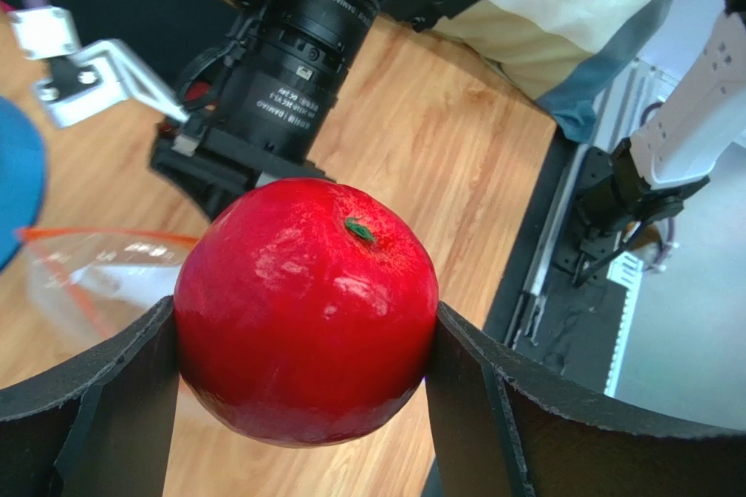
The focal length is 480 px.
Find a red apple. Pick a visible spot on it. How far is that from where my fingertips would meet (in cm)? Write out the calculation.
Where the fingertips would meet: pixel (307, 313), depth: about 14.9 cm
Red apple: pixel (307, 286), depth: about 11.0 cm
Forward = object depth - fingertip depth = 11.0 - 14.9 = -3.9 cm
Right of the fingertips: about 0.0 cm
Down from the fingertips: about -1.1 cm
Total distance = sqrt(forward^2 + right^2 + down^2) = sqrt((-3.9)^2 + 0.0^2 + (-1.1)^2) = 4.1 cm
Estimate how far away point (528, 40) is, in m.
0.594
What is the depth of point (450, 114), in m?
0.635
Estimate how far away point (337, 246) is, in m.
0.114
